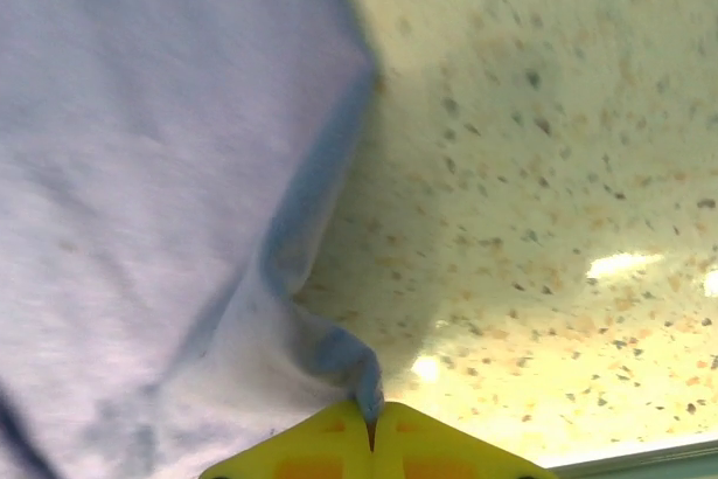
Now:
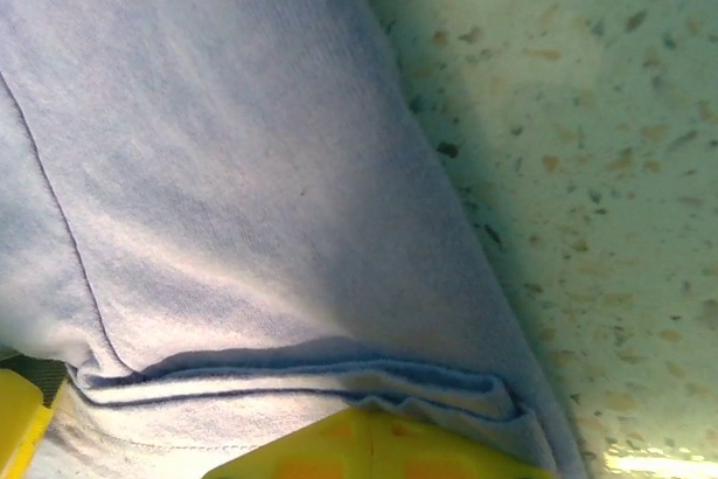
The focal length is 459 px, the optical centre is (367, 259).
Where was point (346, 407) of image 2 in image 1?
moved
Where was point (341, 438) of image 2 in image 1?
on the gripper
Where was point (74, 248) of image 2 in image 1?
out of view
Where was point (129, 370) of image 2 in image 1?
out of view
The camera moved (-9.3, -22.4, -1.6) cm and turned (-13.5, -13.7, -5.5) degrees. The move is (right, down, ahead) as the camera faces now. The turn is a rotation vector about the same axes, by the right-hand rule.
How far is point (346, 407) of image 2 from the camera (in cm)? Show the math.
Same point in image 1: it moved, so can't triangulate
Depth ≈ 9.0 cm
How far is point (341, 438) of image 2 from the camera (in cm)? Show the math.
Same point in image 1: it moves with the camera, so can't triangulate
Depth ≈ 7.6 cm
